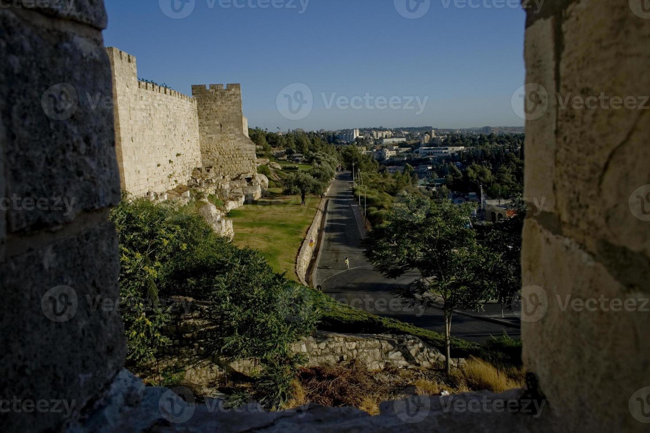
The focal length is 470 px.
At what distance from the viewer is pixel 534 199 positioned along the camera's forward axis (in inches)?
56.7

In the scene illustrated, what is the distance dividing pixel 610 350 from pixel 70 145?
1.53m

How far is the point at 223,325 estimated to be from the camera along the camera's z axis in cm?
929

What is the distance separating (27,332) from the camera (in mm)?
1194

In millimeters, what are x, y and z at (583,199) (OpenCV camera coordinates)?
(630, -40, 1136)

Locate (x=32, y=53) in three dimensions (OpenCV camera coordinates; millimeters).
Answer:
(-778, -435, 1243)

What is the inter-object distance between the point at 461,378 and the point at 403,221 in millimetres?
4014

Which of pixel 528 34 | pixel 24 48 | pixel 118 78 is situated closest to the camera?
pixel 24 48

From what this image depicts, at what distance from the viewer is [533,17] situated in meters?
1.42

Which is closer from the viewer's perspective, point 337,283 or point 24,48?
point 24,48

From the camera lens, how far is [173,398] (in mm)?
1742

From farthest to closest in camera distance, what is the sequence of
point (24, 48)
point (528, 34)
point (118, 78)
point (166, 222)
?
point (118, 78)
point (166, 222)
point (528, 34)
point (24, 48)

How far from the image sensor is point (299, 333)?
31.6ft

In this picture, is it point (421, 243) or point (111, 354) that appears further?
point (421, 243)

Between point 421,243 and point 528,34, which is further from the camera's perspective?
point 421,243

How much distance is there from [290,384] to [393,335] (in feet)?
11.8

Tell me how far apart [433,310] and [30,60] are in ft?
55.5

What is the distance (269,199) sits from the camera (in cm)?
3222

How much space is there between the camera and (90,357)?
1.48 meters

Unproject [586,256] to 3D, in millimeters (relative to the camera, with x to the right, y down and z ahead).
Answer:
(632, 95, 1126)

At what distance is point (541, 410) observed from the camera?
138 cm

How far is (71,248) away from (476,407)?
54.1 inches

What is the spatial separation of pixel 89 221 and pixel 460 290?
1071 centimetres
